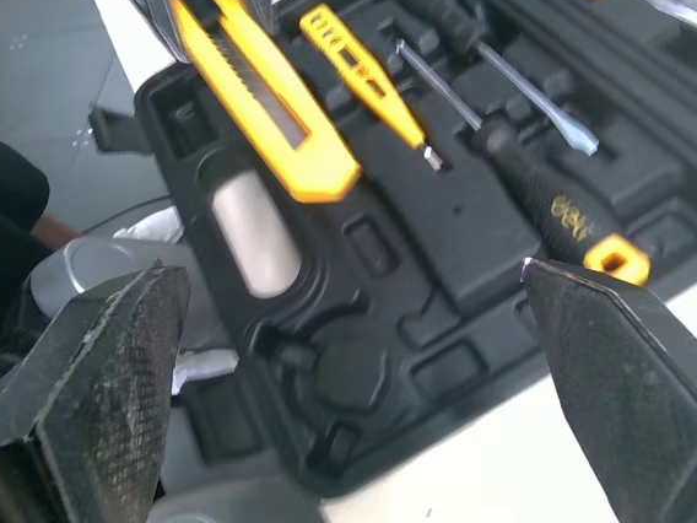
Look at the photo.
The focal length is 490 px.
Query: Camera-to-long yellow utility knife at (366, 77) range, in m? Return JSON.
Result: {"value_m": 0.239}
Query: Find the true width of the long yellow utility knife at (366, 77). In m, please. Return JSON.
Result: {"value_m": 0.018}
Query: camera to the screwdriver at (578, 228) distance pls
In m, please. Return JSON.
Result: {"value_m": 0.177}
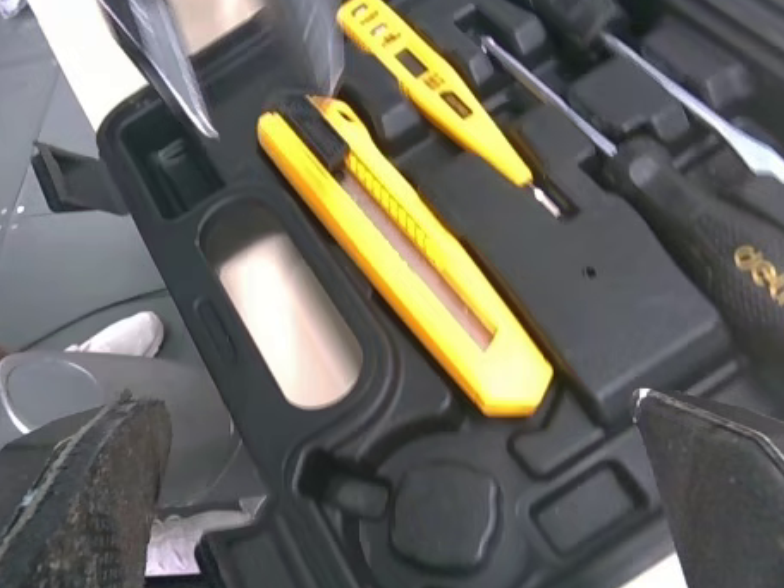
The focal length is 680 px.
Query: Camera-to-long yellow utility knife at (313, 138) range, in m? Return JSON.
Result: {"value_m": 0.223}
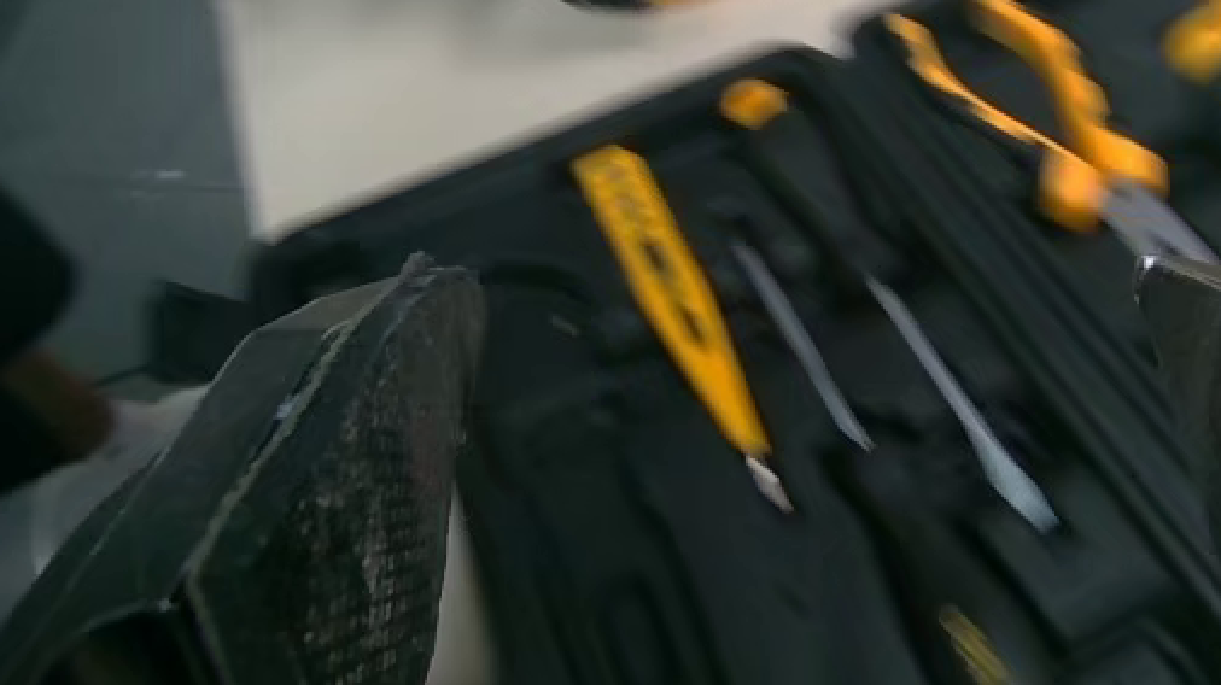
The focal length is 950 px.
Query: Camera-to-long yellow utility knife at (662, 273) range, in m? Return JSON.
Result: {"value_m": 0.269}
